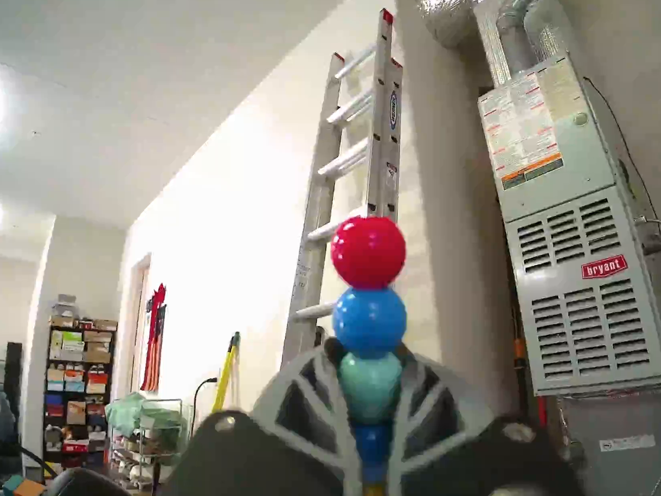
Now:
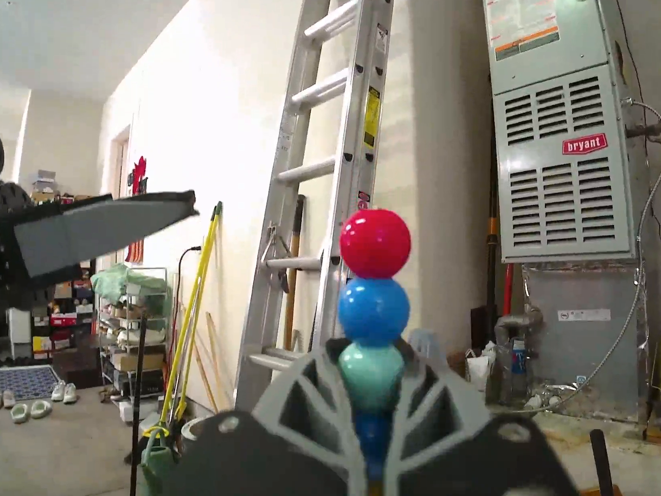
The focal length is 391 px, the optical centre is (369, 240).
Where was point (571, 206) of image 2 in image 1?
[599, 332]
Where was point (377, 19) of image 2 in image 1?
[386, 158]
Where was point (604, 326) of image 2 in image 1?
[649, 453]
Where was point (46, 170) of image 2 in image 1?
[66, 294]
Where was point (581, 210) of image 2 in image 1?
[610, 335]
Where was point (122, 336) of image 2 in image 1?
[134, 472]
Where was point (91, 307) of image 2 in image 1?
[104, 435]
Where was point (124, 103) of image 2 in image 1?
[144, 232]
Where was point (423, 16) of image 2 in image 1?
[428, 151]
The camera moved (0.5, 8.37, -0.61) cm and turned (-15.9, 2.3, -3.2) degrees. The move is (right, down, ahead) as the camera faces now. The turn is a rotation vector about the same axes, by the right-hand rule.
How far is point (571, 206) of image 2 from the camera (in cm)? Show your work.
Same point in image 1: (599, 332)
Lens distortion: too large to triangulate
Depth: about 100.6 cm
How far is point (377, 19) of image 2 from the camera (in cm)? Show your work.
Same point in image 1: (386, 158)
Lens distortion: too large to triangulate
Depth: about 127.1 cm
